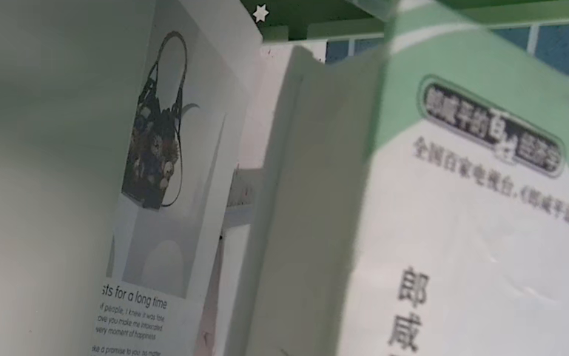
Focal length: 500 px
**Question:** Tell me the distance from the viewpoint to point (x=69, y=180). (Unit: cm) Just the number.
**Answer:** 15.2

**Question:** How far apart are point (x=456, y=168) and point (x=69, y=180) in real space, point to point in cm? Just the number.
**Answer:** 10.8

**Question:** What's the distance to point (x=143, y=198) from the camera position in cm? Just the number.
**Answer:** 22.0

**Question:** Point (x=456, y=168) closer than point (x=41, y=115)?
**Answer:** Yes

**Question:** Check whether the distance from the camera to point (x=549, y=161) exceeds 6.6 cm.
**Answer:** Yes

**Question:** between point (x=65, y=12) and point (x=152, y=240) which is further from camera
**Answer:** point (x=152, y=240)

